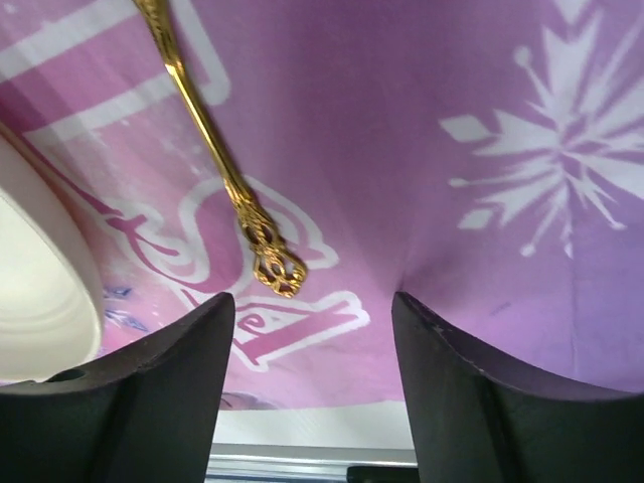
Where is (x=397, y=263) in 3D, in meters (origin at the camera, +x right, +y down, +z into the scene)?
(0.026, 0.006, 0.138)

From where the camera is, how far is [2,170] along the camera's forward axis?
103 millimetres

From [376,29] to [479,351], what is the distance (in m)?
0.075

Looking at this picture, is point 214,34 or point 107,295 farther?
point 107,295

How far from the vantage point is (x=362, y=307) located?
161 millimetres

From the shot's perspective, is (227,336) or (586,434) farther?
(227,336)

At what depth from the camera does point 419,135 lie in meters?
0.101

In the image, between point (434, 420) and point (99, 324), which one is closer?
point (434, 420)

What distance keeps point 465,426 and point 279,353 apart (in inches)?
5.21

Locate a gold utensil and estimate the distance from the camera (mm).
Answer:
(223,163), 114 mm

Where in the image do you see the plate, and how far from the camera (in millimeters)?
[35, 302], 189 millimeters

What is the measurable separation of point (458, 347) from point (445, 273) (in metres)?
0.049

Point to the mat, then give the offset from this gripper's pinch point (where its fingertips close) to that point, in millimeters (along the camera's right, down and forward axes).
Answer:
(483, 121), offset (43, -50, -53)

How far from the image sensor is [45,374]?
0.625 feet

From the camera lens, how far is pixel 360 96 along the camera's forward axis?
95mm

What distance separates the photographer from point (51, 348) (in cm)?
19.5

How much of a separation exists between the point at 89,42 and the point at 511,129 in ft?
0.346

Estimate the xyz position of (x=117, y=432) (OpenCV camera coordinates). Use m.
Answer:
(-0.033, 0.030, 0.063)

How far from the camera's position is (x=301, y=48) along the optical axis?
0.294ft

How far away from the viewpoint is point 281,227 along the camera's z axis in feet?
0.438
